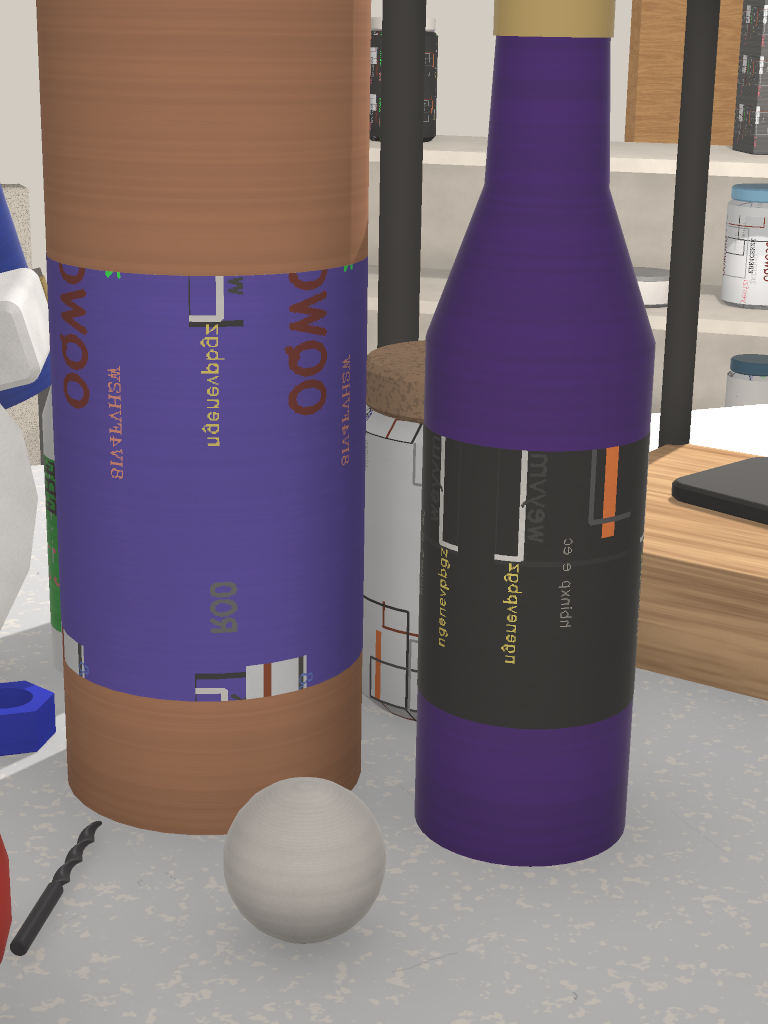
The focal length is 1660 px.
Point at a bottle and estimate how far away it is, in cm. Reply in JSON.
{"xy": [535, 471], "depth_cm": 41.6}
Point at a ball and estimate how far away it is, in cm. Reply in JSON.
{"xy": [304, 860], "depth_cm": 38.8}
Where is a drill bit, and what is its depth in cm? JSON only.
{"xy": [52, 893], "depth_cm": 42.1}
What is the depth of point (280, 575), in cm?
44.5
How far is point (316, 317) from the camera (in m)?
0.43
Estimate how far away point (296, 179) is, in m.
0.42
